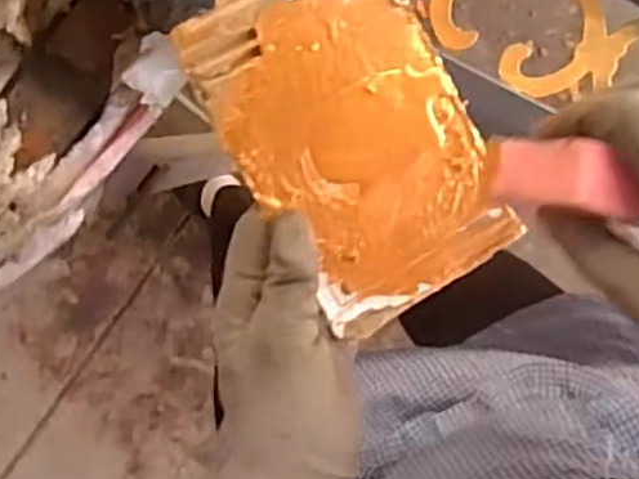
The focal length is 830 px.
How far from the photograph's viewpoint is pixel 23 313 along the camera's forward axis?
52.45 inches

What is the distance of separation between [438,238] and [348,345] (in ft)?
0.224

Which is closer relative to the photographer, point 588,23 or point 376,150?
point 376,150

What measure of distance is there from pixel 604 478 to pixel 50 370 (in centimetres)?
108.4

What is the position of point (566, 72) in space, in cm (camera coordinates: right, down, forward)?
(15.4, -10.4, 50.2)

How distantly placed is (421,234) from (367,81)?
82mm

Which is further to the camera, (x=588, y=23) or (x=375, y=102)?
(x=588, y=23)

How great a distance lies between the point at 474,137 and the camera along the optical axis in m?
0.397

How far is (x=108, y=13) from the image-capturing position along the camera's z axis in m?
0.507

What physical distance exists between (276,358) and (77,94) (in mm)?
270

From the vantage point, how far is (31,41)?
1.648 ft

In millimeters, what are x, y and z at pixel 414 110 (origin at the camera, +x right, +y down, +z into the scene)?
(45, -62, 389)

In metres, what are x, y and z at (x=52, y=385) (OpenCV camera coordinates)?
(-0.417, 0.222, 1.356)

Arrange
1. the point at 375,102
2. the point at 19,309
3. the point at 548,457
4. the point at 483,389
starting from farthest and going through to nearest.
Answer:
the point at 19,309 > the point at 483,389 > the point at 548,457 > the point at 375,102

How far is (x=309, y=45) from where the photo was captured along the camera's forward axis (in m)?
0.373

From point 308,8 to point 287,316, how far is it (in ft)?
0.453

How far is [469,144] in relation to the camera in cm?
39.7

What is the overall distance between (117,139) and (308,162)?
19.1cm

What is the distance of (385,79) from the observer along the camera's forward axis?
0.383 metres

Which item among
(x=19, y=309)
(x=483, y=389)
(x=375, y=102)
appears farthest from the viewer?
(x=19, y=309)

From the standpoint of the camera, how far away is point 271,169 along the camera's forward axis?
15.28 inches

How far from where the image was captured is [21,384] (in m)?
1.353

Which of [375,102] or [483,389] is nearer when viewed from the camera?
[375,102]
